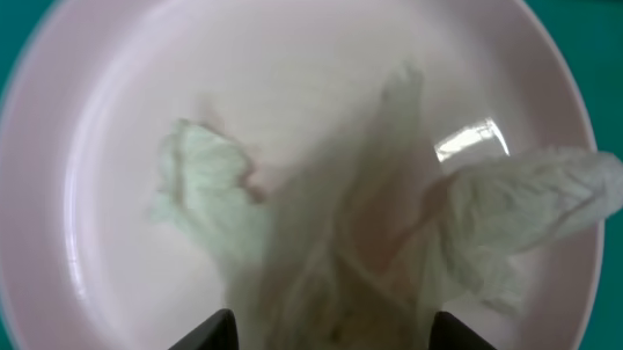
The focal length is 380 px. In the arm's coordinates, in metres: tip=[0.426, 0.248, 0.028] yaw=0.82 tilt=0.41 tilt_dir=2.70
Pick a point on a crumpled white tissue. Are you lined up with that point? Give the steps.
Crumpled white tissue: at (427, 230)
Going straight down, the gripper lands at: (341, 304)
Gap right in the image ≈ 0.026 m
Gap up in the image ≈ 0.023 m
Image right, in the arm's axes = (cos(yaw), sin(yaw)) = (cos(0.82), sin(0.82)) = (0.682, 0.731)
Image up, in the arm's axes = (-sin(yaw), cos(yaw)) = (-0.731, 0.682)
Move = gap right × image right + gap up × image up = 0.026 × (0.682, 0.731) + 0.023 × (-0.731, 0.682) = (0.001, 0.035) m
New position = tip + move = (0.426, 0.248) + (0.001, 0.035) = (0.427, 0.283) m
Distance to move = √(0.001² + 0.035²) = 0.035 m
Lined up (within 0.02 m)? 0.035 ≥ 0.02, so no
